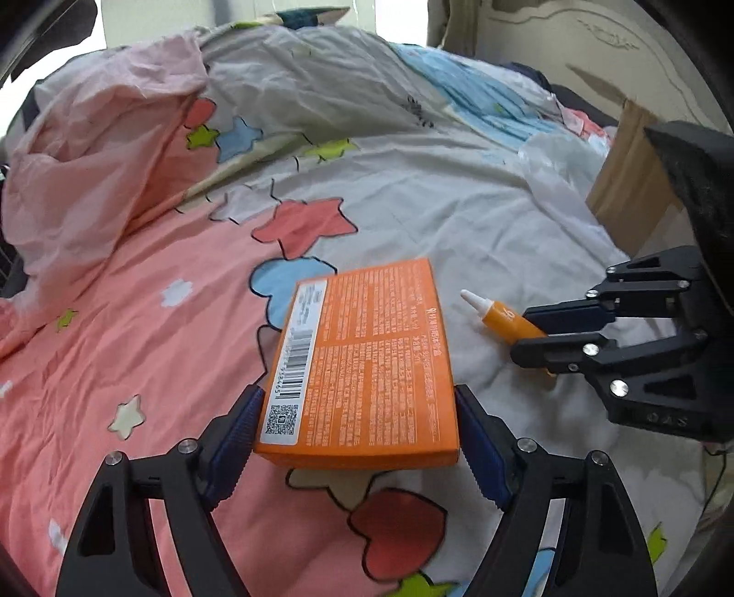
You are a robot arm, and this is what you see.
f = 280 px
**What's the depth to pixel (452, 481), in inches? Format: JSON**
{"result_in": 4.5}

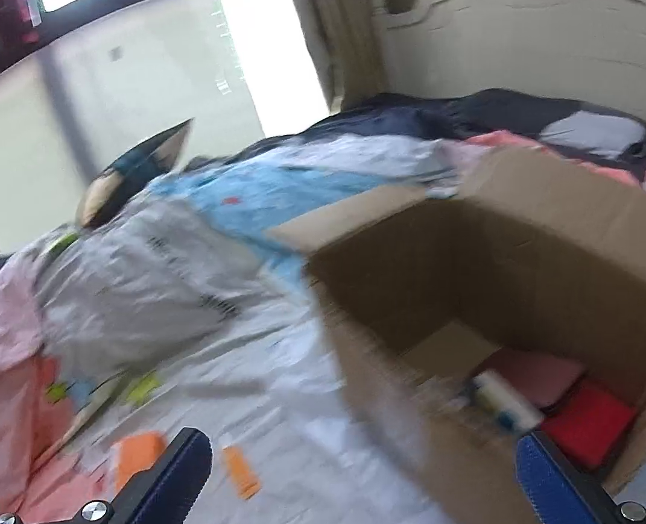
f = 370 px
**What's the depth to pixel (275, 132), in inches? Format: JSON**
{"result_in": 60.1}

